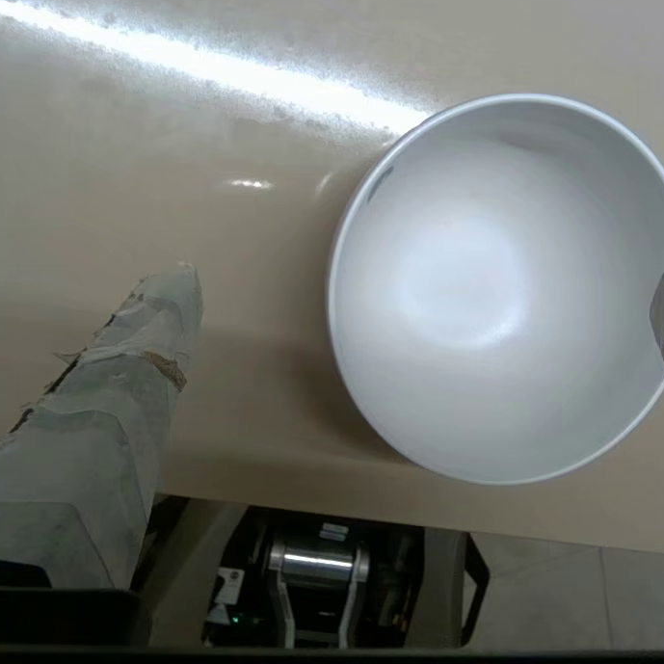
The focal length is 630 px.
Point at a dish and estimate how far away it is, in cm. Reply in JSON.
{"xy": [507, 288], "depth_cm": 22.6}
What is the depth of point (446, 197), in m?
0.215
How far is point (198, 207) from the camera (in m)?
0.213
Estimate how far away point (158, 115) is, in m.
0.206
